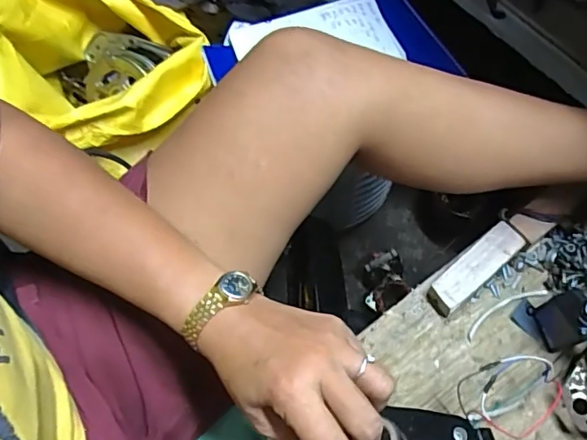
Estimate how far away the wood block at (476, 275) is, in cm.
62.0
